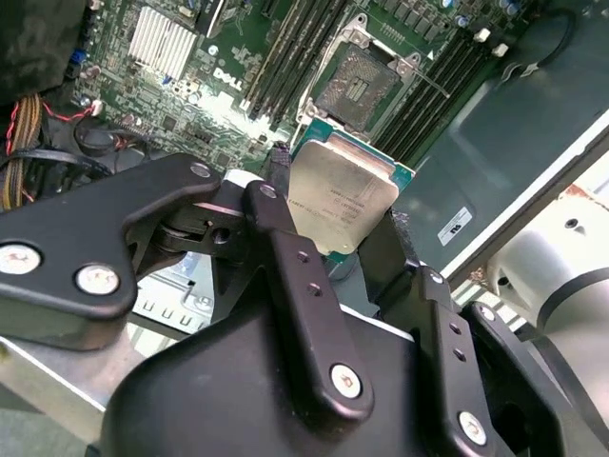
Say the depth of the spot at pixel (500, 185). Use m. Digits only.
0.253
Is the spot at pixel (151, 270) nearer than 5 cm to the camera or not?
no
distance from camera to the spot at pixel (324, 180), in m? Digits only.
0.141
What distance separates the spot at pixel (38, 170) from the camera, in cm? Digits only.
29.6
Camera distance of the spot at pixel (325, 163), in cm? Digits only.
13.7
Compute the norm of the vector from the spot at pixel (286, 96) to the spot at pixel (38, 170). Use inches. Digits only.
8.3
